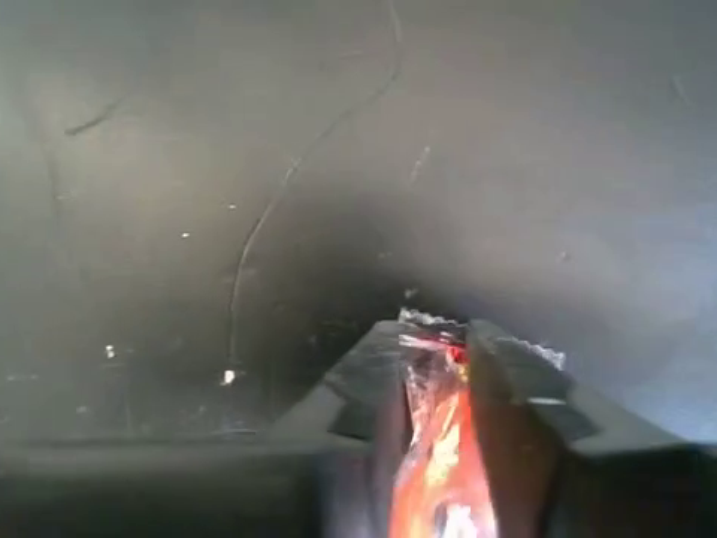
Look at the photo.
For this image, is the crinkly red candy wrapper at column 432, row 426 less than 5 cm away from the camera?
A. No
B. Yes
A
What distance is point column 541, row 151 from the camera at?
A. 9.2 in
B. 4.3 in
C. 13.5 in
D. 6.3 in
B
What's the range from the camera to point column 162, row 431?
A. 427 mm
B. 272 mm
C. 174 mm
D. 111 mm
D
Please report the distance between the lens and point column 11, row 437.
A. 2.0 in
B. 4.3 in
B
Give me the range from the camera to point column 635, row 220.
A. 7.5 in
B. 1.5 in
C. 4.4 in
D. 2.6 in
C
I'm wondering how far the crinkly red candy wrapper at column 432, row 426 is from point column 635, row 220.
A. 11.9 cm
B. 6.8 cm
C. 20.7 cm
B
